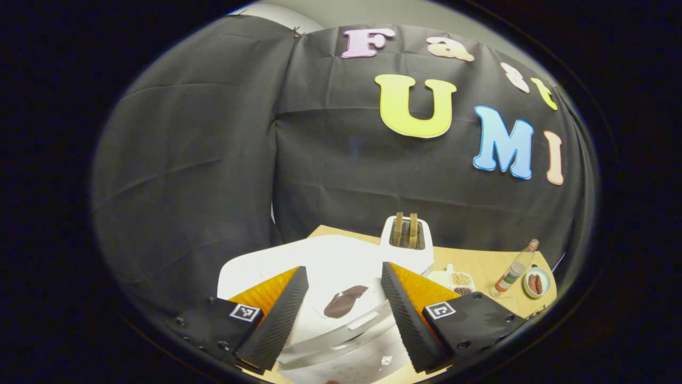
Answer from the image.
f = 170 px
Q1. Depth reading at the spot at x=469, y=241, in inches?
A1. 23.1

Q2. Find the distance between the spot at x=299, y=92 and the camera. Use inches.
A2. 27.8

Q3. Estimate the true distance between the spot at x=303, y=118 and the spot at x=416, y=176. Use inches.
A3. 23.6

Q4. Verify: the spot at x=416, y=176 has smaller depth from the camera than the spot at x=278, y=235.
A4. Yep.

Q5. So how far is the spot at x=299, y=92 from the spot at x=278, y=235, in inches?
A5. 36.6

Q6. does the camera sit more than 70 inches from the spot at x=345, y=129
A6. Nope.

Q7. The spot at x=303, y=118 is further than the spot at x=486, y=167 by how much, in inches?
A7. 9.2

